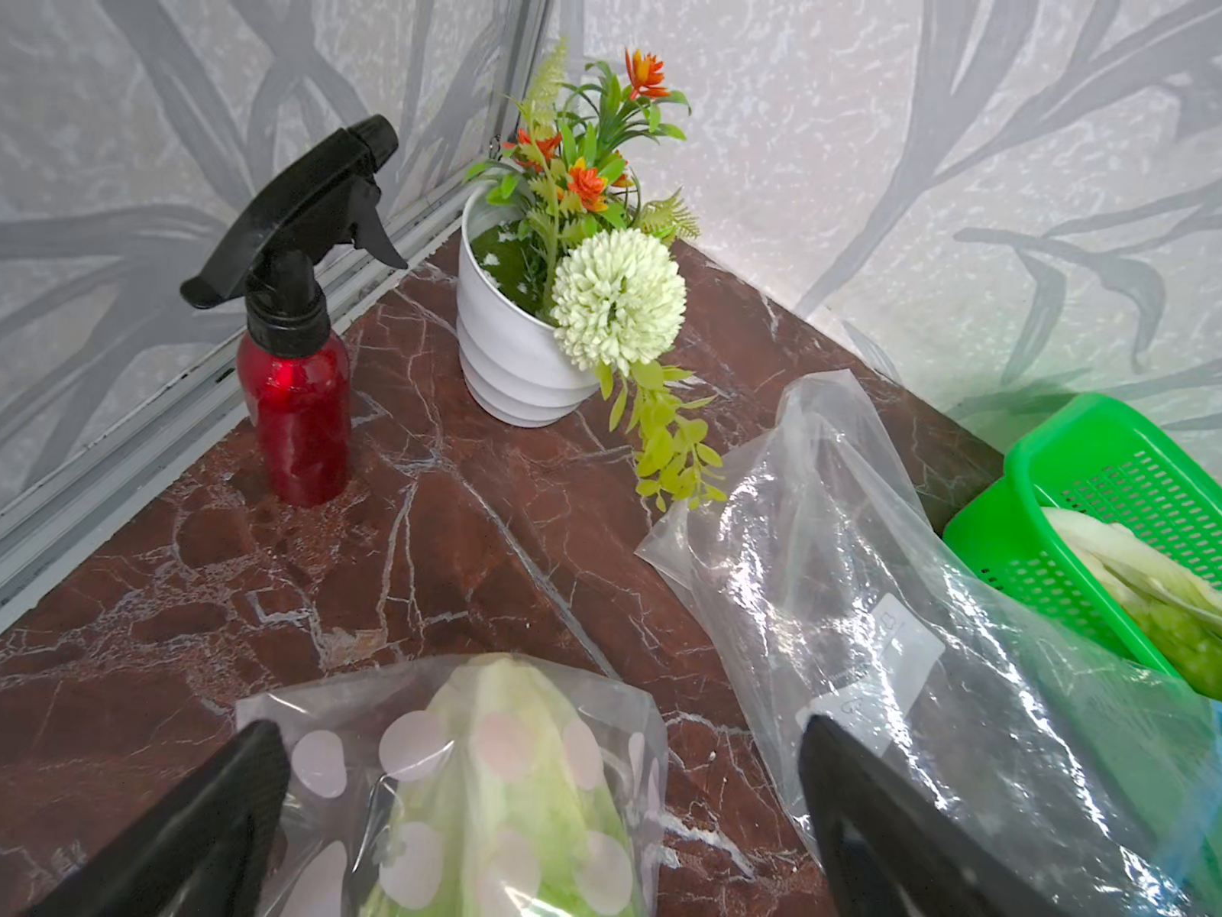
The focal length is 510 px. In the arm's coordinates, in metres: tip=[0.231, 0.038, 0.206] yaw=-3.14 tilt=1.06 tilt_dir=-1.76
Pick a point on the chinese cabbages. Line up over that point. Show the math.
Chinese cabbages: pixel (503, 762)
Where the gripper would land: (438, 774)
Error right in the picture ≈ 0.023 m
Error up in the picture ≈ 0.003 m
Picture right, in the arm's axes = (cos(yaw), sin(yaw)) = (cos(-3.14), sin(-3.14)) = (-1.000, -0.002)
Picture up, in the arm's axes = (-sin(yaw), cos(yaw)) = (0.002, -1.000)
Move = error right * picture right + error up * picture up = 0.023 * (-1.000, -0.002) + 0.003 * (0.002, -1.000) = (-0.023, -0.003) m
New position = tip + move = (0.231, 0.038) + (-0.023, -0.003) = (0.208, 0.035) m
Distance to move = sqrt((-0.023)^2 + (-0.003)^2) = 0.023 m
Already lined up (within 0.02 m)? 0.023 >= 0.02, so no
